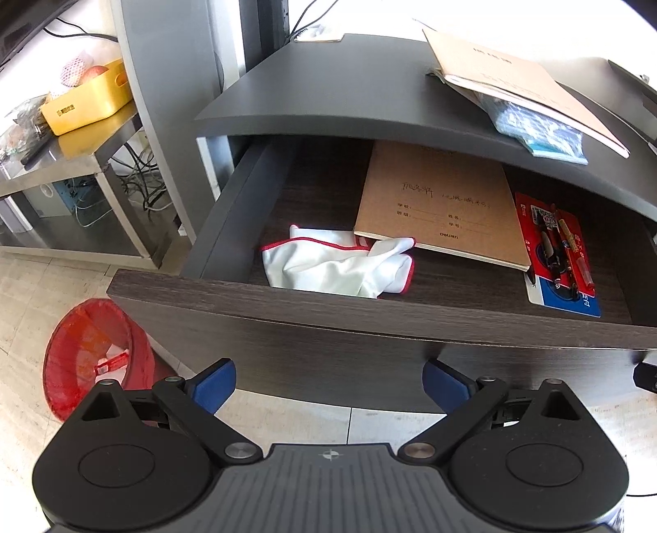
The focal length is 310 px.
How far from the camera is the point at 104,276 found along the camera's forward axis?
0.864 metres

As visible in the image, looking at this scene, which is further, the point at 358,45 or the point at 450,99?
the point at 358,45

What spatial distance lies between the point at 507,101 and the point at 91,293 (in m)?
1.193

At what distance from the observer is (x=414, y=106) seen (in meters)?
0.223

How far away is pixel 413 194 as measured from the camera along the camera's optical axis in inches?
12.32

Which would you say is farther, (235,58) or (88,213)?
(88,213)

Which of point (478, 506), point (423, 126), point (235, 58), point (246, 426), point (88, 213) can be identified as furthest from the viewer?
point (88, 213)

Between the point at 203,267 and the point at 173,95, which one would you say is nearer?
the point at 203,267

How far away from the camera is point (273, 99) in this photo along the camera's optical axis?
0.759 feet

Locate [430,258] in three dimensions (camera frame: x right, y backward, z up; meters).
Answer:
(0.102, -0.308, 0.031)

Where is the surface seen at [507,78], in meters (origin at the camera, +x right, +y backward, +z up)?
(0.160, -0.196, 0.192)

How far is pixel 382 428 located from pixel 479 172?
560 millimetres

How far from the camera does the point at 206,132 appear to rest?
22.6 centimetres

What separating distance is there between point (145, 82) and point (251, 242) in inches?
17.02

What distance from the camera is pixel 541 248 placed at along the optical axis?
1.069 ft

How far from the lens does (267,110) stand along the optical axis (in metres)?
0.216

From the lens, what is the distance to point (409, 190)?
1.036 ft

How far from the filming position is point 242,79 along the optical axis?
0.275 m

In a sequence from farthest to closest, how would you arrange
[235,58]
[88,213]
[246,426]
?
[88,213] > [246,426] > [235,58]

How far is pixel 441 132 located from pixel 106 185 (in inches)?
23.61

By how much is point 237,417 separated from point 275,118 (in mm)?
642

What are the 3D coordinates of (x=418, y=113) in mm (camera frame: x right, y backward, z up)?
(71, -215, 145)

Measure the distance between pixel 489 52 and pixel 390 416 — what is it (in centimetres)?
72.1
